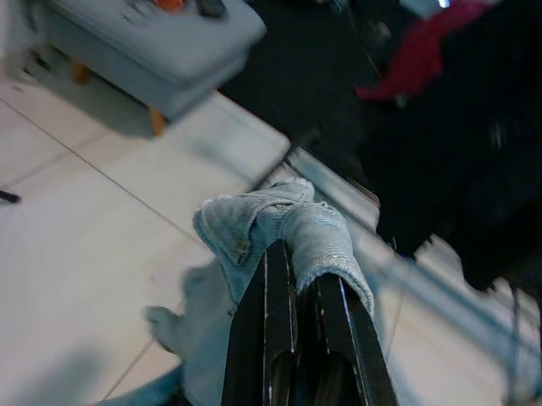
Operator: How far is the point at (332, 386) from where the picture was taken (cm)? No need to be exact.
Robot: 6
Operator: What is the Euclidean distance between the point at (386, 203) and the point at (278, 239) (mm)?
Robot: 827
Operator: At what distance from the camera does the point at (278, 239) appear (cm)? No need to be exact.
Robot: 10
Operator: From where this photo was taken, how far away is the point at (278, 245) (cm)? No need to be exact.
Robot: 9
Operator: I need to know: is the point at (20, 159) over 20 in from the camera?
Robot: Yes.
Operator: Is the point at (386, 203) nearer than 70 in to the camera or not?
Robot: Yes.
